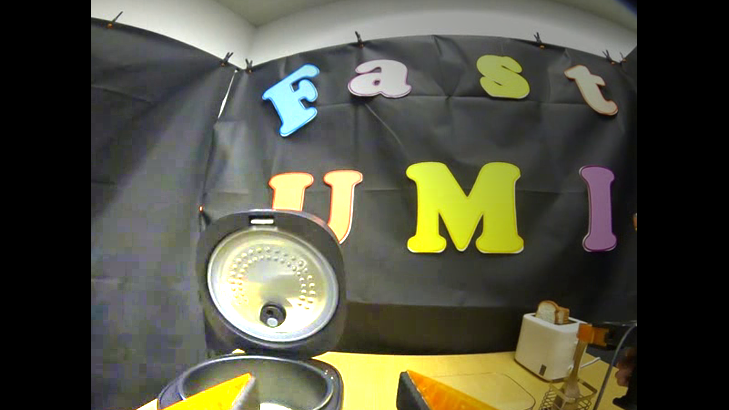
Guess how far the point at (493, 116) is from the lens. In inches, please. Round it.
32 inches
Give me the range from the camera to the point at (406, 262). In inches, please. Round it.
31 inches
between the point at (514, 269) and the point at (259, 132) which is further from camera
the point at (259, 132)
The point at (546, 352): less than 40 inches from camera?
yes
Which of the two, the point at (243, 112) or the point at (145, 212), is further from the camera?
the point at (243, 112)
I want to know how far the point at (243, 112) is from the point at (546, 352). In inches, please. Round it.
51 inches
